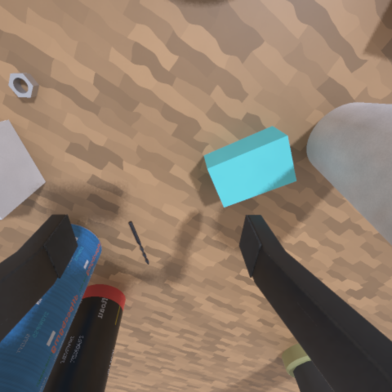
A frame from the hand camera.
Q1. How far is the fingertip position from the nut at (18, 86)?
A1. 4.9in

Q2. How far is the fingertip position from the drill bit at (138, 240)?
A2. 3.3in

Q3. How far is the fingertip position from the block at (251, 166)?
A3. 2.9in

